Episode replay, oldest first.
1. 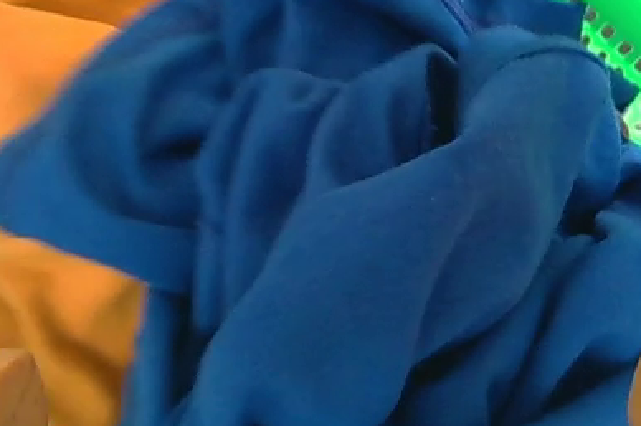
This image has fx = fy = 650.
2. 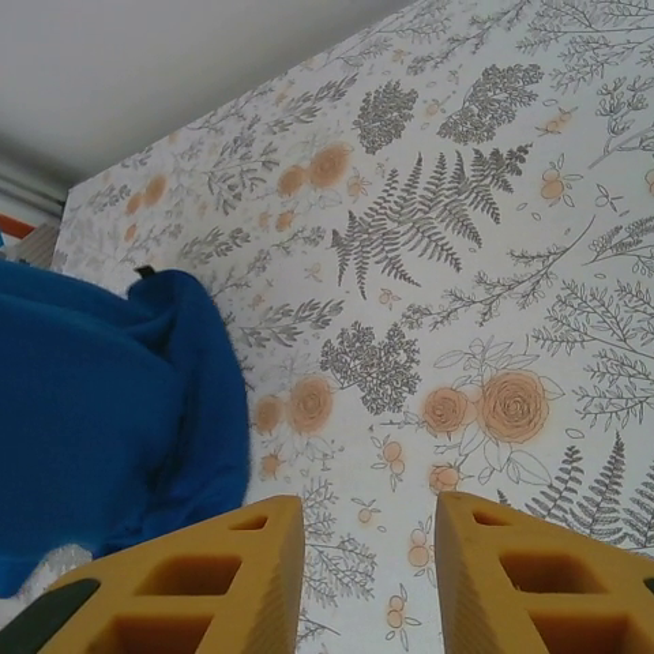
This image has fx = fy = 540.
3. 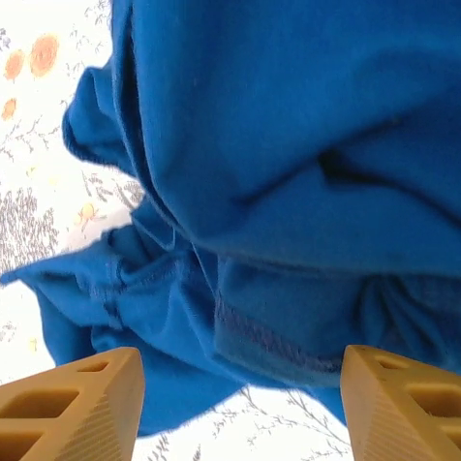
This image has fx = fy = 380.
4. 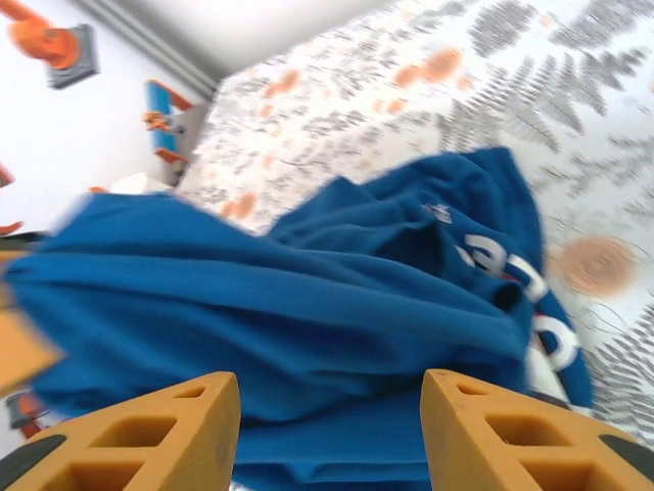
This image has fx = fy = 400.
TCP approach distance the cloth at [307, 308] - 3 cm
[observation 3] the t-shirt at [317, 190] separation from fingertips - 5 cm
